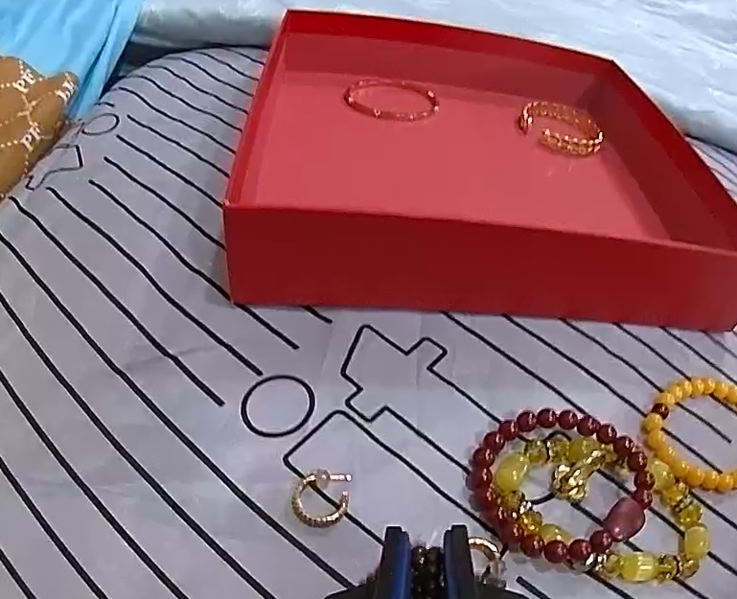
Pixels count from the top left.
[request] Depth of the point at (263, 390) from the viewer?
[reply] 8.2 in
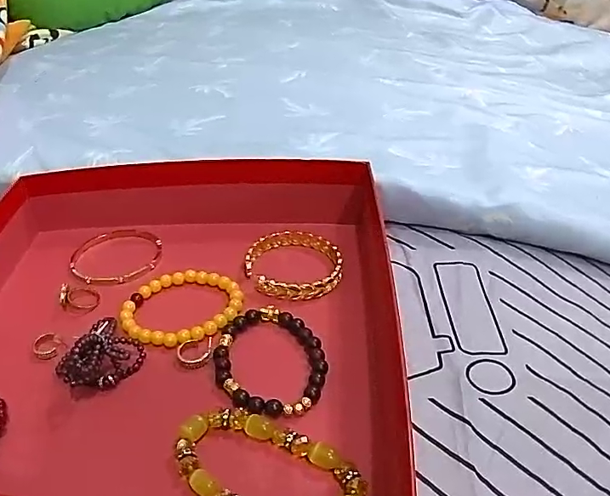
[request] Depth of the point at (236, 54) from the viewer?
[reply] 23.5 in
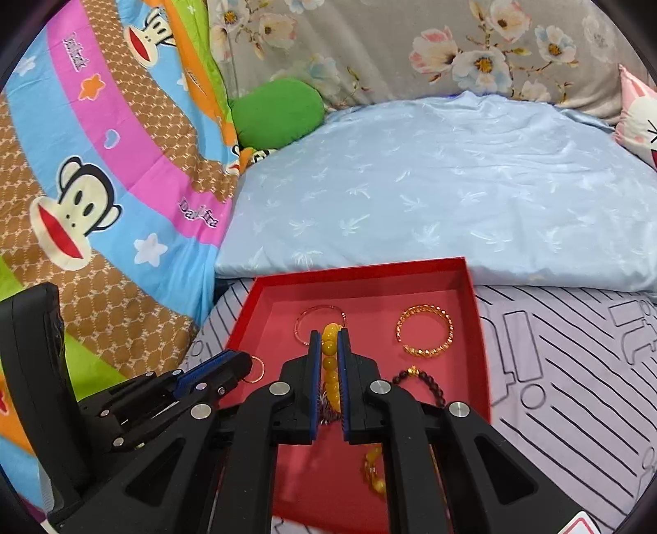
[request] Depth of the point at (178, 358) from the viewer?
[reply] 12.8 in
